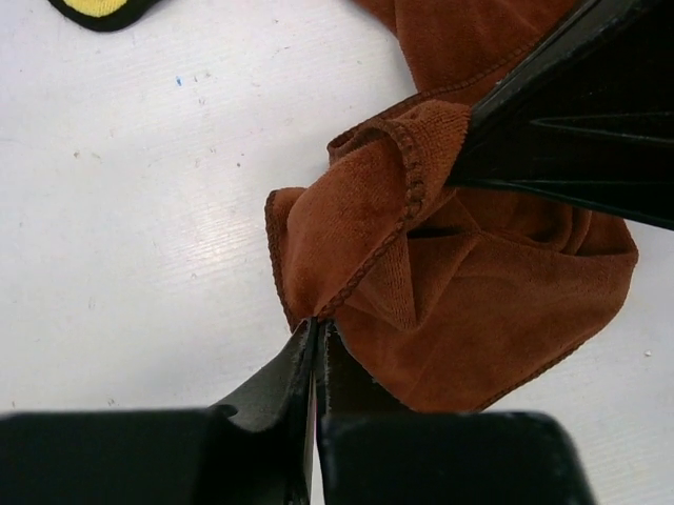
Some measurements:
Q1. Is the surface at (375, 254) more than 2.8 in from where the picture was taken?
A1. Yes

Q2. what depth is the surface at (405, 377) at
A2. 9.3 in

Q3. Not the pixel distance, the real one: how far is the surface at (405, 377) from the surface at (191, 94)?
A3. 8.4 in

Q4. Estimate how far from the lens the surface at (65, 250) is.
A4. 9.9 in

Q5. What distance separates the surface at (340, 129) from the camera?
A5. 9.7 in

Q6. The surface at (191, 94) vs the surface at (331, 251), which is nearer the lens?
A6. The surface at (331, 251)

Q7. i need the depth for the surface at (271, 22)
A7. 9.7 in

